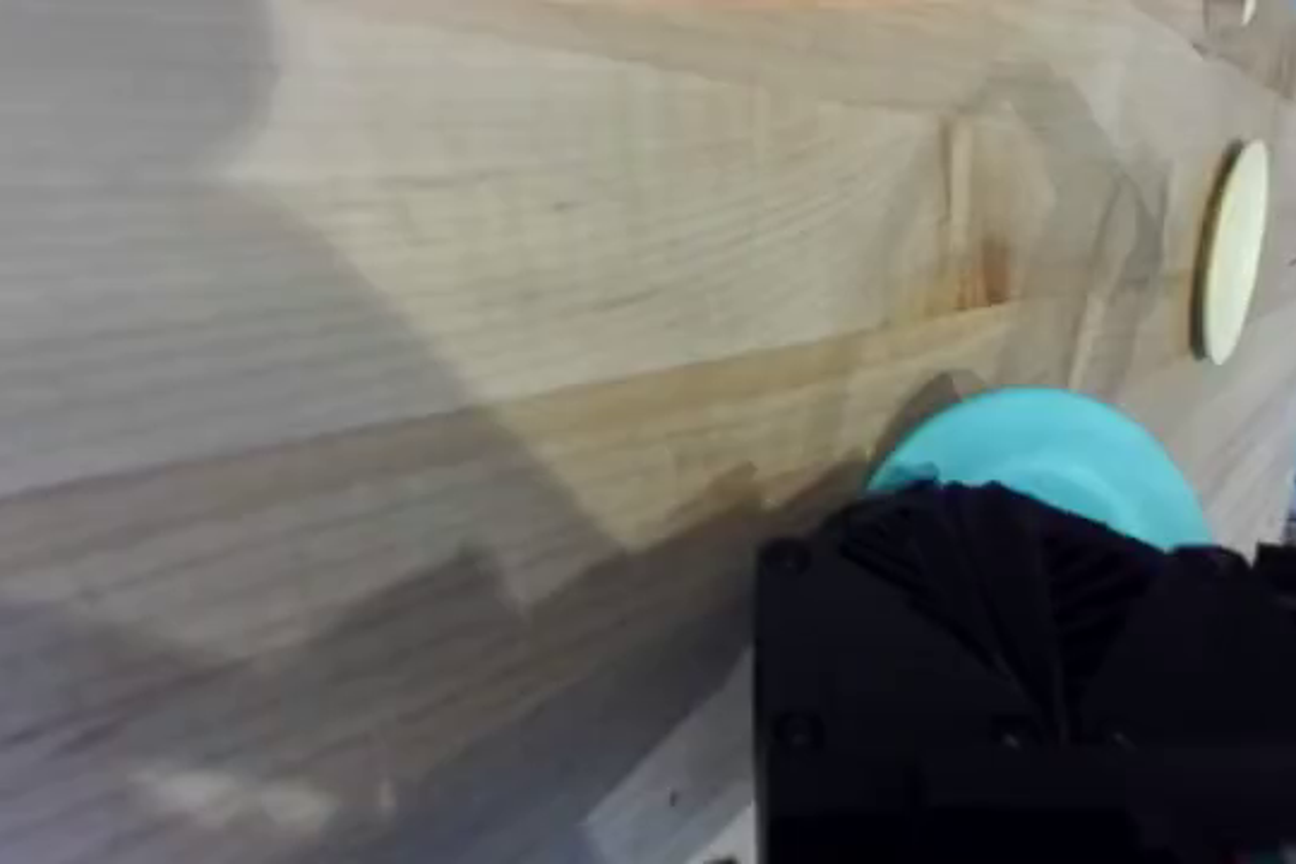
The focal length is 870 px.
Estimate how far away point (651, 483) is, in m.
0.145
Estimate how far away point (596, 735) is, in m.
0.147
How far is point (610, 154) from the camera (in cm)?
12.6
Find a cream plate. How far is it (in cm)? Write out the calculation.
Pixel: (1230, 248)
Endpoints: (1212, 360), (1253, 143)
Span in pixels = sqrt((1253 - 1212)^2 + (360 - 143)^2) = 221 px
Real span: about 11.0 cm
Depth = focal length * real span / span in pixels = 870 * 11.0 / 221 = 43.3 cm
